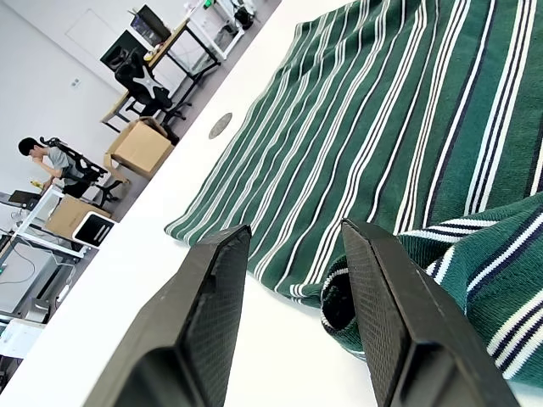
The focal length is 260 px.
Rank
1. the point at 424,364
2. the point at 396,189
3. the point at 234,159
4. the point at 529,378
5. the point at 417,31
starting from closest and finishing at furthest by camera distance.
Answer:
the point at 424,364 → the point at 529,378 → the point at 396,189 → the point at 417,31 → the point at 234,159

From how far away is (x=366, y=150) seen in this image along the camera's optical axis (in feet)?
0.648

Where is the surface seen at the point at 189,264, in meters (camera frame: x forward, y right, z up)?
(0.068, -0.024, -0.012)

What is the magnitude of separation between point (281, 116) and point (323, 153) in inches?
5.54

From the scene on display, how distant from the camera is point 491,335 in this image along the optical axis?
0.082 metres

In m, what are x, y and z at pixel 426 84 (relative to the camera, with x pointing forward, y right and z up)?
(0.193, 0.109, 0.100)

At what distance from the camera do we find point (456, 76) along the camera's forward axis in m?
0.173

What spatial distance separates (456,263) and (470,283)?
0.011 m

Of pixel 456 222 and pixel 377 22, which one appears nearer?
pixel 456 222

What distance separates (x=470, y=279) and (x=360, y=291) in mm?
41

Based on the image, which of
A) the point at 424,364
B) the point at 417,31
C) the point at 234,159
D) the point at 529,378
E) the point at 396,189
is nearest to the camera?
the point at 424,364

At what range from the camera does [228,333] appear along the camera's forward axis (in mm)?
73

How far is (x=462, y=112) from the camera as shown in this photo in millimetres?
153

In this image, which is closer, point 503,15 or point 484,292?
point 484,292

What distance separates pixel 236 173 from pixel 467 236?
28.1 cm

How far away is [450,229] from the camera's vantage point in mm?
97

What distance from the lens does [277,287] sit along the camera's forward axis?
0.579 feet

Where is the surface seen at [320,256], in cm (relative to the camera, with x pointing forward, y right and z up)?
(16.9, 2.6, -2.6)

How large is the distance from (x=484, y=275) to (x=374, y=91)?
0.201 m

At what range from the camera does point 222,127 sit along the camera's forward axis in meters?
0.456

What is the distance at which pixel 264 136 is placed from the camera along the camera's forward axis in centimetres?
34.3

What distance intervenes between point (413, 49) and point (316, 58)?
6.50 inches

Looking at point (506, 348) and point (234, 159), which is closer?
point (506, 348)
